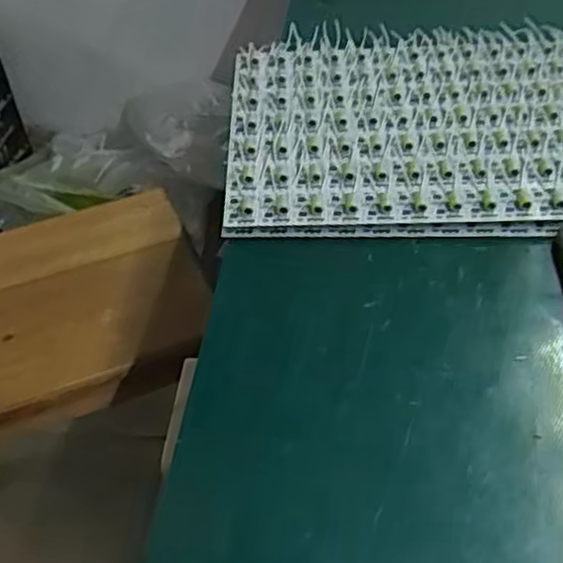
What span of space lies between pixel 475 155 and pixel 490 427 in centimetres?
21.9

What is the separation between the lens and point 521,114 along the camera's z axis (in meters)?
0.54

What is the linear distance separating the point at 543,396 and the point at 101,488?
3.164 feet

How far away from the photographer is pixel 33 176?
152.7cm

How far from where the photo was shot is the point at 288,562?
315mm

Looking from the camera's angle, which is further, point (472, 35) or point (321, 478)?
point (472, 35)

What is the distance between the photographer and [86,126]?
1.61 metres

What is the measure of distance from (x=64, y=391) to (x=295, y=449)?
0.40 metres

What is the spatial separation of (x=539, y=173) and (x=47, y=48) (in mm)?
1214

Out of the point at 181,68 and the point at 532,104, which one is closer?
the point at 532,104

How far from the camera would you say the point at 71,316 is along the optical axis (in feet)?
2.41

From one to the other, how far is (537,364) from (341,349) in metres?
0.11

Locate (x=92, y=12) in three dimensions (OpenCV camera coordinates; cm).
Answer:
(-34.0, -48.1, 134.9)

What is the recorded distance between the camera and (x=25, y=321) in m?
0.74

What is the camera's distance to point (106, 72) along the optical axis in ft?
4.86

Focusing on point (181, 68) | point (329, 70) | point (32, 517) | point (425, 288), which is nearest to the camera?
point (425, 288)

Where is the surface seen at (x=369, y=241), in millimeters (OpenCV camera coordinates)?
(57, -26, 473)

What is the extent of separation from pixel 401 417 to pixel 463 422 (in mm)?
32

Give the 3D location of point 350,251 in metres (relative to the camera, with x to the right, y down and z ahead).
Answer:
(0.044, -0.019, 0.468)

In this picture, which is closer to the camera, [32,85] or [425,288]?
[425,288]

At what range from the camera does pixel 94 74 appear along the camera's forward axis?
149.3cm

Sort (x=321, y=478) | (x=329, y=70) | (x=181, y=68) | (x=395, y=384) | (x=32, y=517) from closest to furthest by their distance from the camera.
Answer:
(x=321, y=478)
(x=395, y=384)
(x=329, y=70)
(x=32, y=517)
(x=181, y=68)

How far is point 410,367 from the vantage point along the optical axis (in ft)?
1.28
